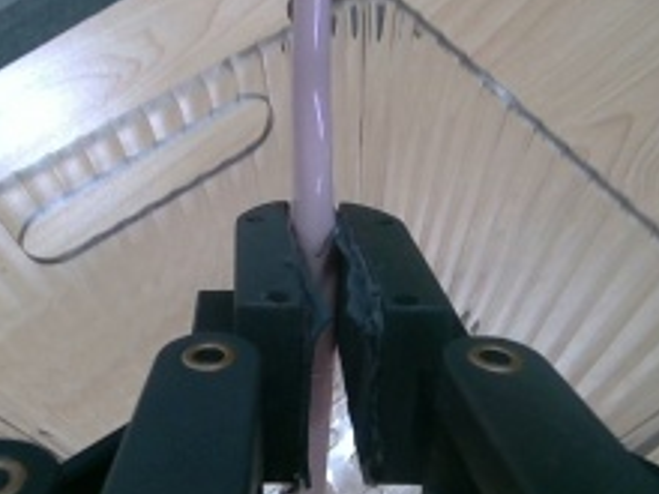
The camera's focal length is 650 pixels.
I'm trying to figure out how much farther back the pink handle seen at (310,136) is than the spot at (148,414). Any idea?
[1] 4 cm
[2] 8 cm
[3] 6 cm
-> 1
I'm trying to figure out how much farther back the spot at (606,16) is than the spot at (534,175). Any idea?
[1] 18 cm
[2] 86 cm
[3] 8 cm
[4] 39 cm
-> 1
I'm trying to figure out how much farther back the spot at (160,196) is than the spot at (154,417). Any idea?
[1] 1 cm
[2] 13 cm
[3] 6 cm
[4] 3 cm
-> 3
please estimate depth for the pink toothbrush seen at (313,91)
[1] 41 cm
[2] 84 cm
[3] 10 cm
[4] 20 cm
-> 3
How far away from the viewer does the spot at (319,148) sit?
[1] 10 cm
[2] 6 cm
[3] 18 cm
-> 1
What's the distance to the spot at (402,327) from the camera position?
[1] 38 cm
[2] 18 cm
[3] 82 cm
[4] 8 cm
-> 4
how far is it the spot at (534,175) to the pink handle seen at (310,136)
[1] 4 cm
[2] 15 cm
[3] 6 cm
[4] 10 cm
-> 1
